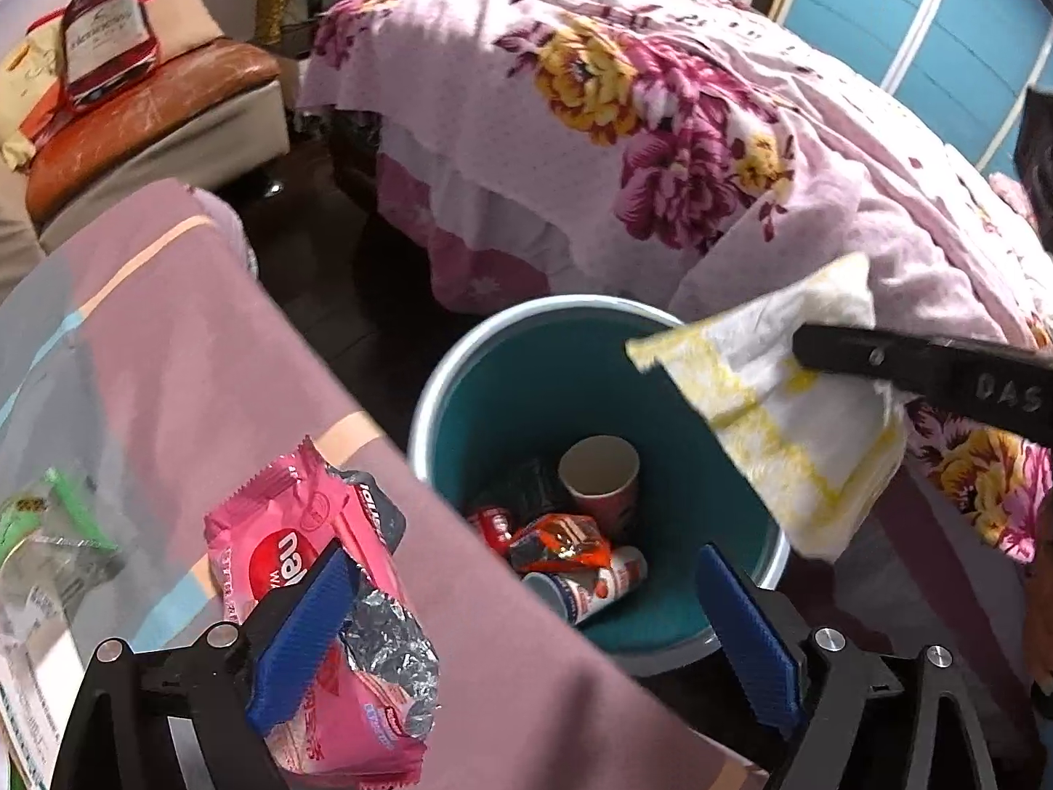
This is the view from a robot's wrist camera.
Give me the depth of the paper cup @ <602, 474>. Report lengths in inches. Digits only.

15.3

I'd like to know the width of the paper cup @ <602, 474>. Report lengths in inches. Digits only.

3.2

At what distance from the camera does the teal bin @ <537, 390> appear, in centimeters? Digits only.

35.1

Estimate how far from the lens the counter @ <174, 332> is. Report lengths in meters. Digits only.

0.175

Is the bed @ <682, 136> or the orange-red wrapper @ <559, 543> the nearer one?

bed

